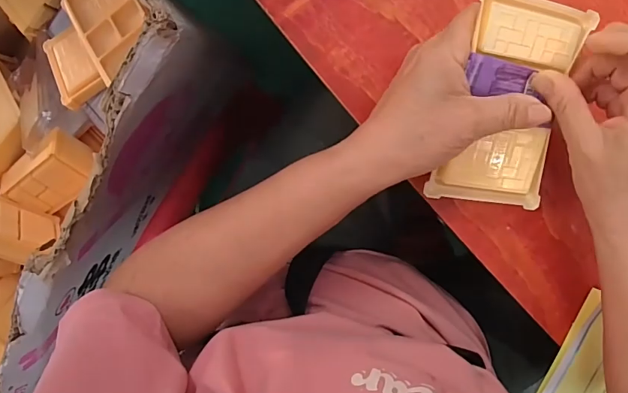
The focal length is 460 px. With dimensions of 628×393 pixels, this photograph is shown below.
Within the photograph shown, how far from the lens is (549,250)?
32.5cm

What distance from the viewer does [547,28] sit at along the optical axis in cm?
22.9

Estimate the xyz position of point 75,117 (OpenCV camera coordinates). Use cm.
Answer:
(-31.9, -8.8, 53.8)

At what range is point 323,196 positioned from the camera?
0.265 m

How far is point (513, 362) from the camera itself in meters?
0.400

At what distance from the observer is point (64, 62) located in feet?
1.431

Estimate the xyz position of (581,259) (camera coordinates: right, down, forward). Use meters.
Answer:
(0.213, 0.057, 0.325)

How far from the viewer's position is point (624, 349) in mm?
257

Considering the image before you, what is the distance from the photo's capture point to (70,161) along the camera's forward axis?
475 mm

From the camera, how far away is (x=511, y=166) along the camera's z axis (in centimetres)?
27.8

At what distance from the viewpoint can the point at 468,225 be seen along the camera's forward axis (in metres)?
0.322

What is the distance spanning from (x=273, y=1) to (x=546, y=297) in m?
0.306

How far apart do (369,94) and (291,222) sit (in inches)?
4.17

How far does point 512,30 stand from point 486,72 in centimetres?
2.9

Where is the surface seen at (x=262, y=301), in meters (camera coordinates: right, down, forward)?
(-0.043, 0.081, 0.355)
